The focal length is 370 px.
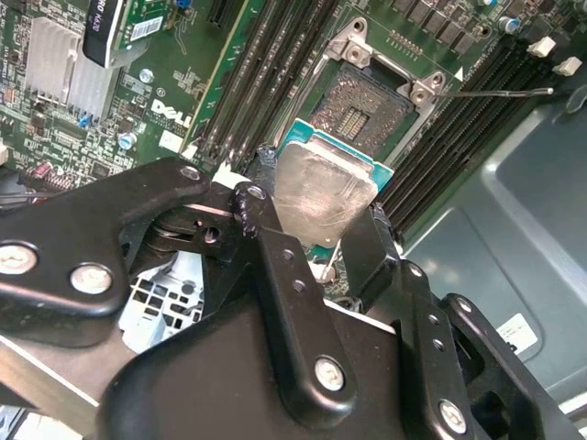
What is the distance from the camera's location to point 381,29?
0.643ft

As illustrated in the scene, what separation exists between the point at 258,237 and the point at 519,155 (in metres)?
0.204

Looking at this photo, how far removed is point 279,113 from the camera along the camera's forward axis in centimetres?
22.2

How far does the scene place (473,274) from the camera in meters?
0.211

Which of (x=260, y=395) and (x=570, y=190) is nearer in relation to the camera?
(x=260, y=395)

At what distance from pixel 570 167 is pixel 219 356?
0.208 m

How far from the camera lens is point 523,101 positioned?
215 millimetres

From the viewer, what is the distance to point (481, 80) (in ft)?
0.687

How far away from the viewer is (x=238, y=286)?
0.092 m

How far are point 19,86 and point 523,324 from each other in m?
0.307

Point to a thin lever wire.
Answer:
(507, 93)

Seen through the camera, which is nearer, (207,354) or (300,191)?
(207,354)

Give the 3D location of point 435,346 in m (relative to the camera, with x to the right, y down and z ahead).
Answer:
(0.033, 0.030, 0.084)

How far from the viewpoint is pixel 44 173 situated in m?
0.244

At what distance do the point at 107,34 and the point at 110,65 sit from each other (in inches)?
0.58

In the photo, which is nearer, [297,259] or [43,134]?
[297,259]

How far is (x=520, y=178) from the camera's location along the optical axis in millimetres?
214

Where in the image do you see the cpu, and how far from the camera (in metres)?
[320,189], 0.144 metres

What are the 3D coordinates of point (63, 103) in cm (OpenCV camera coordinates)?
(-13.6, -6.9, 21.5)
